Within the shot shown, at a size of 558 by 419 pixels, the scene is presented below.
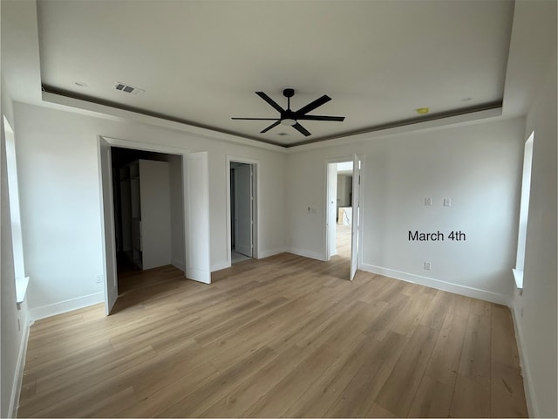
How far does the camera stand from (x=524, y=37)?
1515 millimetres

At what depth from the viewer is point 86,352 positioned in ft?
7.34

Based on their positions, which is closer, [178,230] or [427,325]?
[427,325]

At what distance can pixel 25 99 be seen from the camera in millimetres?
2586

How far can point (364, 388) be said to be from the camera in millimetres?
1844

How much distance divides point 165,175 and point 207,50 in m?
3.33

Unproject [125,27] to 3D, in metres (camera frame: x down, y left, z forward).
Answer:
(-1.31, 1.10, 1.71)

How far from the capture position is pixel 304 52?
201 cm

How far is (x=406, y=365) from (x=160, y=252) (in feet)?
14.7

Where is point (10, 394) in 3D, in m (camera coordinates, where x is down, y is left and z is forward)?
(1.23, 1.79, 1.58)

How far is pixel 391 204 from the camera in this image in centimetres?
419

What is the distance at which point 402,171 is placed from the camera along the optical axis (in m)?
4.04

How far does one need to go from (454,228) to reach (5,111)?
5.47m

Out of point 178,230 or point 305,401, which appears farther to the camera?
point 178,230

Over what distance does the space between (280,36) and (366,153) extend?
123 inches

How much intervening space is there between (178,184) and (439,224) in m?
4.64

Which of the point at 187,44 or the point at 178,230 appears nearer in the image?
the point at 187,44

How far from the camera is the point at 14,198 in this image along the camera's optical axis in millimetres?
2539

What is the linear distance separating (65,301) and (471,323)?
4936mm

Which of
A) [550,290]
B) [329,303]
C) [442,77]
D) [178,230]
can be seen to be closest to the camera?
[550,290]

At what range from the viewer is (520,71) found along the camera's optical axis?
1.91 metres

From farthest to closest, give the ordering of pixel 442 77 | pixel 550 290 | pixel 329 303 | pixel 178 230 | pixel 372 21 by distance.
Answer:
pixel 178 230
pixel 329 303
pixel 442 77
pixel 372 21
pixel 550 290

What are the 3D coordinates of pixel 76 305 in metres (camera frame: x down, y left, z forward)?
(1.23, 2.61, 3.04)
